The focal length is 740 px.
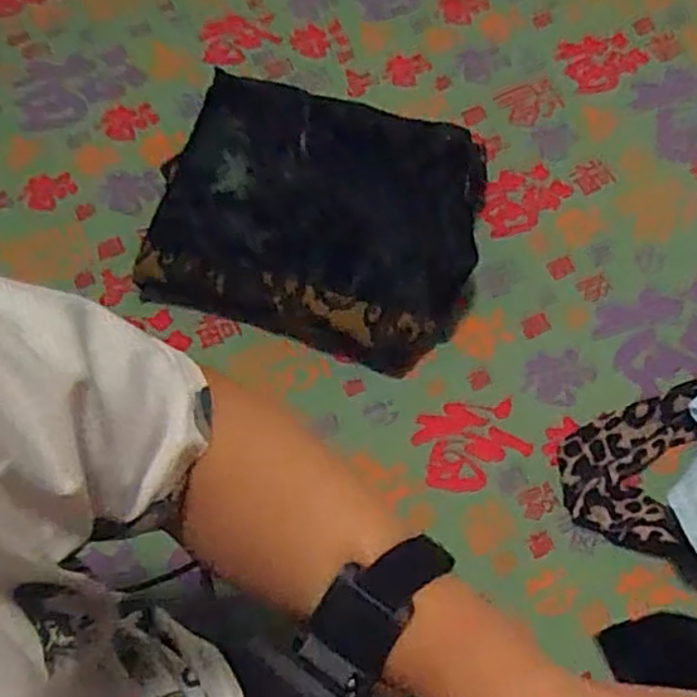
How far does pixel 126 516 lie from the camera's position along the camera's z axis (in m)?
0.31

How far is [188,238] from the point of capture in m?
0.71

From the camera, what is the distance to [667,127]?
0.82m

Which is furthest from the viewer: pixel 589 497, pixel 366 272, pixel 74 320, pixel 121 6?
pixel 121 6

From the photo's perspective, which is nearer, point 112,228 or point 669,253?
point 669,253

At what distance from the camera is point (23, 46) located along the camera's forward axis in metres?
0.96

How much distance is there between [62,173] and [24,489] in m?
0.65

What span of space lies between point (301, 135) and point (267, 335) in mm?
205

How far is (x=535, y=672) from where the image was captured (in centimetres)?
28.4

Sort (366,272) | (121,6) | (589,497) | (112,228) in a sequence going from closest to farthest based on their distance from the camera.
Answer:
(589,497), (366,272), (112,228), (121,6)

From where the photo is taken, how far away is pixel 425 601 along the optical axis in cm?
30.4

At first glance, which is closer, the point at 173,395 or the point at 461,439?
the point at 173,395

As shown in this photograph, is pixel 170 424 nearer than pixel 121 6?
Yes

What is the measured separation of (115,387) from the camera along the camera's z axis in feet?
0.97

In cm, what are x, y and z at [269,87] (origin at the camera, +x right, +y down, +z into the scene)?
(-8.0, -27.0, 78.5)

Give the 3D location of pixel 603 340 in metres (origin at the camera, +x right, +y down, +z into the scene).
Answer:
(0.246, -0.007, 0.701)

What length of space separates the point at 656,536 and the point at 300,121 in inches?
20.13

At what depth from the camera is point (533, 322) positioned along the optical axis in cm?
70.0

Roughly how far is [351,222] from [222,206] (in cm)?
12.0

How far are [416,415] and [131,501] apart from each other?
0.39m

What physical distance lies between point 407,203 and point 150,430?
0.46 meters

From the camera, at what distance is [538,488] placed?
62.4 cm

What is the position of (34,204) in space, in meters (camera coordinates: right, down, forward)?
(-0.339, -0.156, 0.845)
